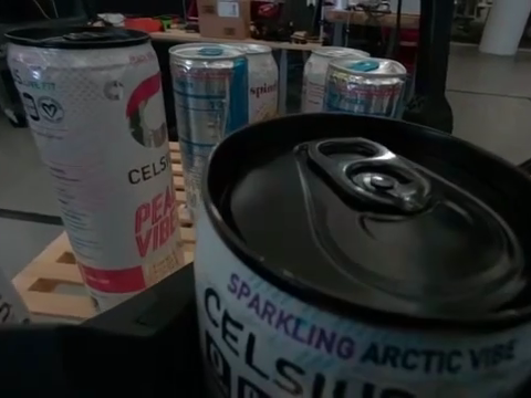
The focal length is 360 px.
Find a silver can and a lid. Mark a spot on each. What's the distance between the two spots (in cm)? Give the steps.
Silver can: pixel (367, 79), depth ≈ 21.6 cm
Lid: pixel (72, 38), depth ≈ 13.5 cm
Difference across the image ≈ 12.7 cm
Depth difference = 21.6 - 13.5 = 8.1 cm
Straight-line distance = sqrt(difference across the image^2 + depth difference^2) = sqrt(12.7^2 + 8.1^2) = 15.1 cm
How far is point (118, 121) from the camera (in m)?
0.147
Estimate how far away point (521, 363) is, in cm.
5.2
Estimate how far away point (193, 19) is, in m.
2.950
